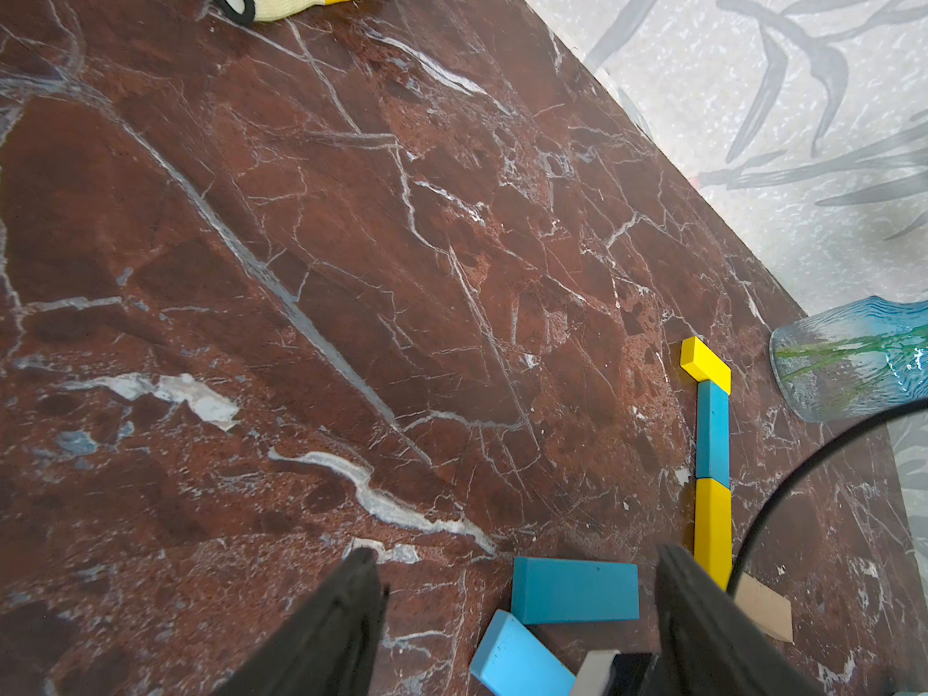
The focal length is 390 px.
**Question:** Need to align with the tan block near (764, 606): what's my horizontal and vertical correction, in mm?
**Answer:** 207 right; 242 down

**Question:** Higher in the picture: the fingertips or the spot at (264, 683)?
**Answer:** the fingertips

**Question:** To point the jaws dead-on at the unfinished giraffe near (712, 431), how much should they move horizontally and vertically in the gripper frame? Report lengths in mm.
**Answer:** 180 right; 140 down

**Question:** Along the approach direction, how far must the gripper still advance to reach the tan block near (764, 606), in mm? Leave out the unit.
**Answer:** 136

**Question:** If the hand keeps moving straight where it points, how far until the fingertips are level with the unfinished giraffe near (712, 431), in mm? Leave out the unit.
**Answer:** 223

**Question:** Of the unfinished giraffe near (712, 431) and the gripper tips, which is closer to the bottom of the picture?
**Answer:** the gripper tips

